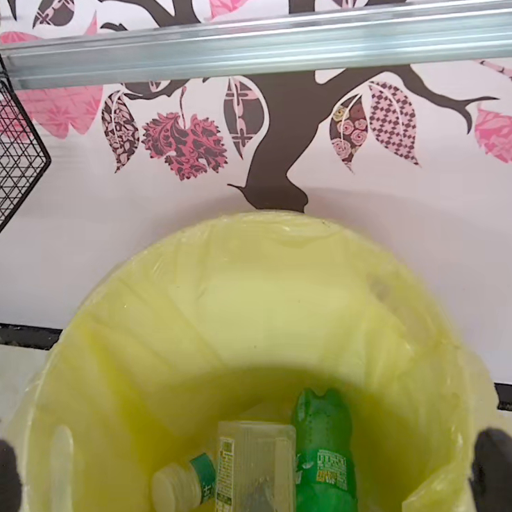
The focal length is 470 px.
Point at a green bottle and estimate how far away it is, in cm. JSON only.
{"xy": [325, 482], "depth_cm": 39.6}
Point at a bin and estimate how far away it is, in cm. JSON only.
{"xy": [260, 306], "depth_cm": 42.8}
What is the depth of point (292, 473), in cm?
38.6
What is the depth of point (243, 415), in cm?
49.9
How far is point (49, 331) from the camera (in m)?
0.72
